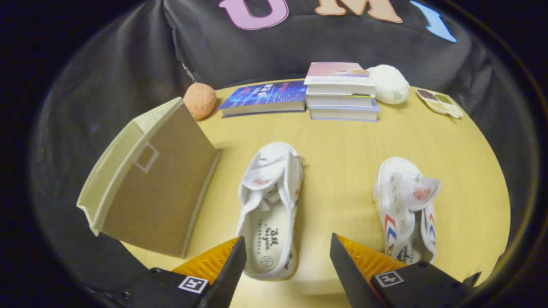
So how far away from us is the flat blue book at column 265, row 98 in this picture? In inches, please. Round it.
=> Around 19 inches
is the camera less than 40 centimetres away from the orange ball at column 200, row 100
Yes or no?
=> No
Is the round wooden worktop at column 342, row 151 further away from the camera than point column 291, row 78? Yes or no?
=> No
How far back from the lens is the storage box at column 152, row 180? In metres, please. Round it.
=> Around 0.21 metres
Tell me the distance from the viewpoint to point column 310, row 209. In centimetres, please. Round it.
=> Around 24 centimetres
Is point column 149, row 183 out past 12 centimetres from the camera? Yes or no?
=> Yes
